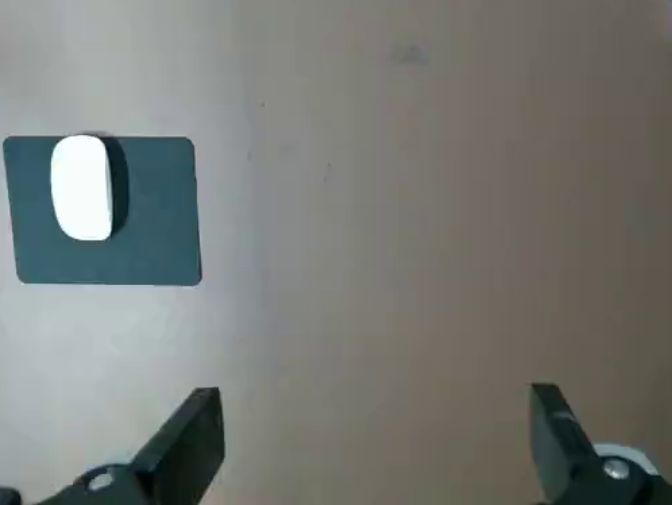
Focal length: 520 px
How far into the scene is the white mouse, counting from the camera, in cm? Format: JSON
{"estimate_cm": 55.2}
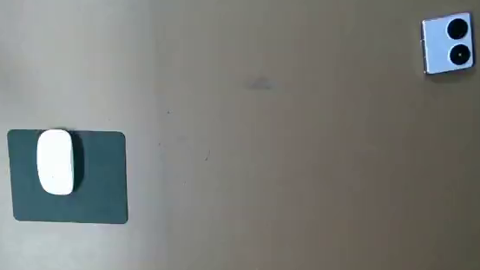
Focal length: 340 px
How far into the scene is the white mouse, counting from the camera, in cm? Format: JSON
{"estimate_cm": 56.9}
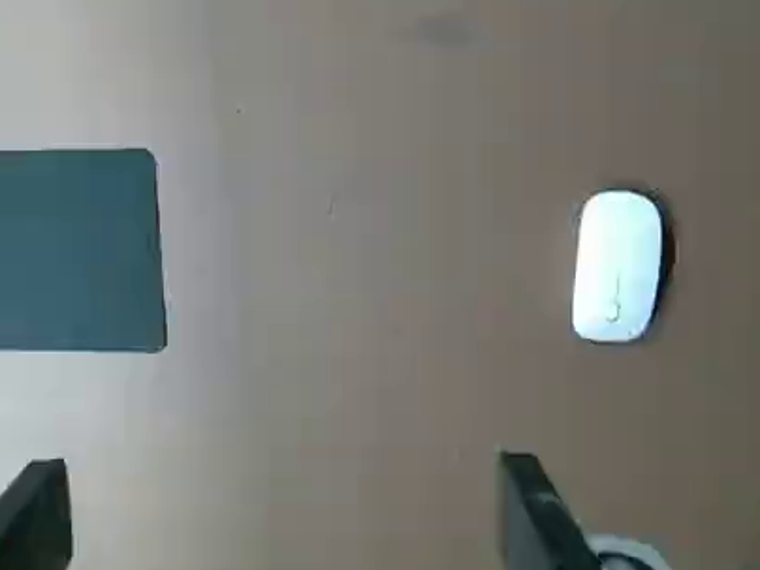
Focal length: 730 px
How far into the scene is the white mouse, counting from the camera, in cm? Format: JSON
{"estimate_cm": 52.1}
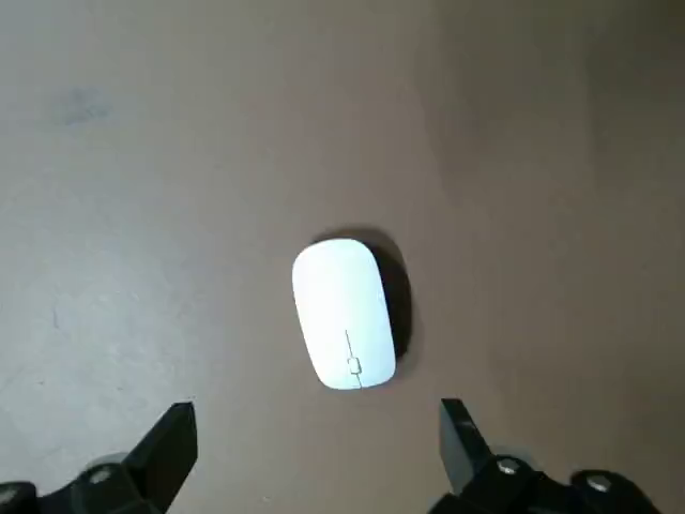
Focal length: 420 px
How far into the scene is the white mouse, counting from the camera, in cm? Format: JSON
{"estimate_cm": 26.4}
